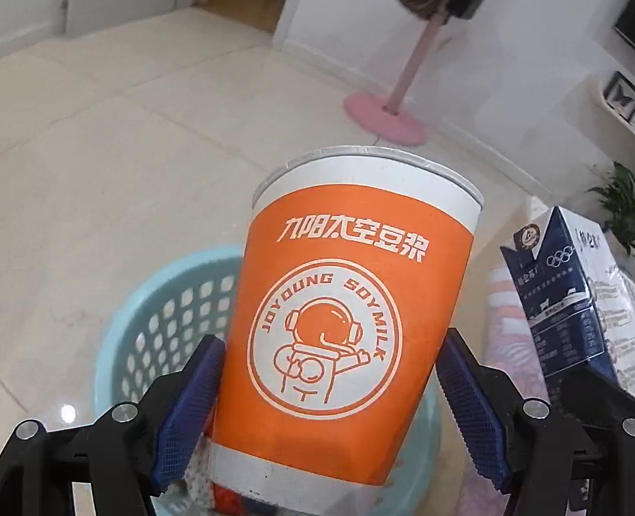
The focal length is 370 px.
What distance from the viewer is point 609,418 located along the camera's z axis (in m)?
0.078

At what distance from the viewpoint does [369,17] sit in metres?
1.377

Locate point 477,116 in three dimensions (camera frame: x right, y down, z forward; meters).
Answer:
(0.727, -0.641, 1.465)

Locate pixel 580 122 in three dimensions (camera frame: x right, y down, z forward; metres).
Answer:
(1.175, -0.600, 1.246)

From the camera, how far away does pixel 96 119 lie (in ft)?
2.890

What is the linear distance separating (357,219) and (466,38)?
160.6 centimetres

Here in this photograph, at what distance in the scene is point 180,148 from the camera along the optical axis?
0.913 meters

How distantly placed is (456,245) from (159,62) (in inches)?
59.16

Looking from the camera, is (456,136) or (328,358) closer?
(328,358)

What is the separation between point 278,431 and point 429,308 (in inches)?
2.18

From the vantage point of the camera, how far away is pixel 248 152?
0.993m

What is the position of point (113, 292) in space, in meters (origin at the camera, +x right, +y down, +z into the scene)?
(-0.377, 0.066, 0.602)

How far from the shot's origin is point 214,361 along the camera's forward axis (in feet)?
0.344

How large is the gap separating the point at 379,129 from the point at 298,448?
1364 millimetres

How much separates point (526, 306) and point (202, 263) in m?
0.256

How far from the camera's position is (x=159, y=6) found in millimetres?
1556

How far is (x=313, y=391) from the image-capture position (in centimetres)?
9.2

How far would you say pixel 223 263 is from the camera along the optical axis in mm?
321

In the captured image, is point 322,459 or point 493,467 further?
point 322,459

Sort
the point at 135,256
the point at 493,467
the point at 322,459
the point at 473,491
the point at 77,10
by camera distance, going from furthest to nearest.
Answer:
the point at 77,10 → the point at 135,256 → the point at 473,491 → the point at 322,459 → the point at 493,467

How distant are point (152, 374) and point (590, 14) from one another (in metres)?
1.807

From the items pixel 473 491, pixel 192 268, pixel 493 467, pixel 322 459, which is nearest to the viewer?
pixel 493 467

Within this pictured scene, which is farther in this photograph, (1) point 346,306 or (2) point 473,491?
(2) point 473,491
